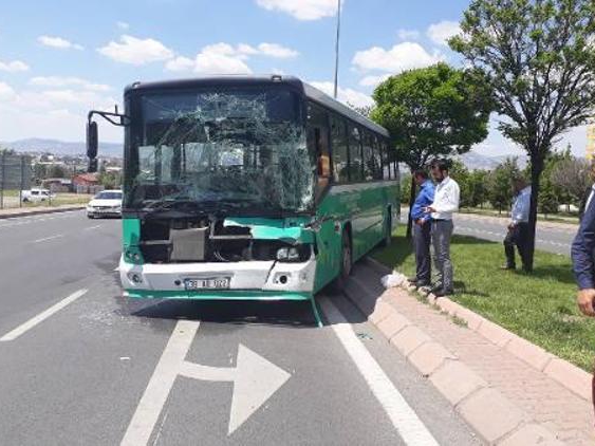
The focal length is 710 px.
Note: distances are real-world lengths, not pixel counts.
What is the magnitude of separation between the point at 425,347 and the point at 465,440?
7.03 feet

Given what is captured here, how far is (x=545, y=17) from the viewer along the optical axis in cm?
1118

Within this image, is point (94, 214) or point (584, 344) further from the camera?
point (94, 214)

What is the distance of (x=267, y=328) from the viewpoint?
8.23 meters

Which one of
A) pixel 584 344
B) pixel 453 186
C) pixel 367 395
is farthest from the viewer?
pixel 453 186

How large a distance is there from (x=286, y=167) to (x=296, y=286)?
1449mm

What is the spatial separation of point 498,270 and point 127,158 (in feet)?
23.1

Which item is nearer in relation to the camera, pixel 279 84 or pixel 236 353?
pixel 236 353

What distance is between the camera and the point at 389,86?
21.1 metres

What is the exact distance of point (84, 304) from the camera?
9.66m

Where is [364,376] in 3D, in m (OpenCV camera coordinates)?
(0.58, 1.33, 6.10)

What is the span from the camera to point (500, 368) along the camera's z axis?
5.89 metres

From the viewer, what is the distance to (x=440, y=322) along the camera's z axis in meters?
7.78

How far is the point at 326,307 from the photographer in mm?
9746

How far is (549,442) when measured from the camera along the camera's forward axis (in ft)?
13.8

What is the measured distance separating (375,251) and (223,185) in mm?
8207

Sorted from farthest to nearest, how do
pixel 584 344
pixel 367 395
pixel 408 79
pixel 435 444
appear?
pixel 408 79 → pixel 584 344 → pixel 367 395 → pixel 435 444

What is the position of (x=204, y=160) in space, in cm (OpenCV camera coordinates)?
(-114, -77, 869)

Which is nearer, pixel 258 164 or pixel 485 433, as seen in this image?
pixel 485 433

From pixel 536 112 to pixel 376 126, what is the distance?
4560mm

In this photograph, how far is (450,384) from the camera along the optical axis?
561 cm

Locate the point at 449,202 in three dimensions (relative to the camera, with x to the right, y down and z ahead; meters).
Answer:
(2.02, -0.27, 9.33)

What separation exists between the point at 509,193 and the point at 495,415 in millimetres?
52140
